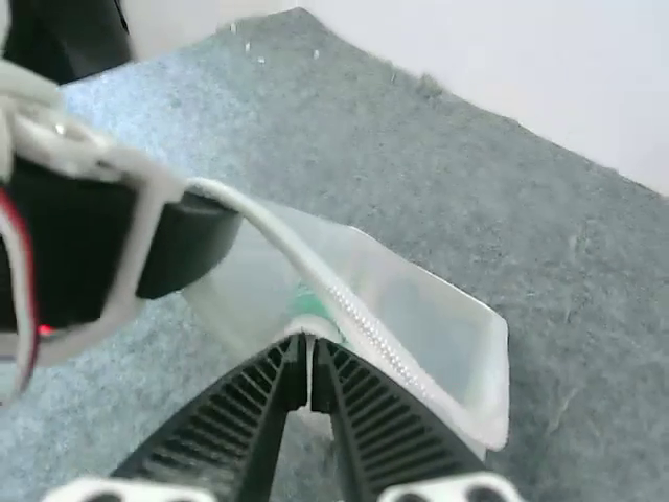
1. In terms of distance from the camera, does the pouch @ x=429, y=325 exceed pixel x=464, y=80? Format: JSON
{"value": false}
